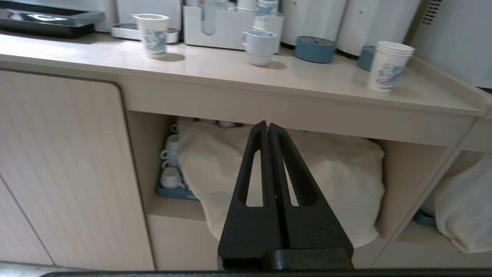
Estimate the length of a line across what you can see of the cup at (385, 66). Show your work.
Real size ≈ 6.7 cm
Edges: (371, 63), (402, 70)
Apparent size = sqrt((402 - 371)^2 + (70 - 63)^2) = 32 px
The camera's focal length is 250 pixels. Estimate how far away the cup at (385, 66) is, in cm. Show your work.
Distance from the camera = focal length * real size / apparent size = 250 * 6.7 / 32 = 52.3 cm
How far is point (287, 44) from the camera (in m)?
0.834
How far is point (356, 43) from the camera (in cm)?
78.9
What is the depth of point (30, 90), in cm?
57.1
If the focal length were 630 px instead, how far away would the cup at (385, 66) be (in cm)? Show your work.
Distance from the camera = focal length * real size / apparent size = 630 * 6.7 / 32 = 131.9 cm
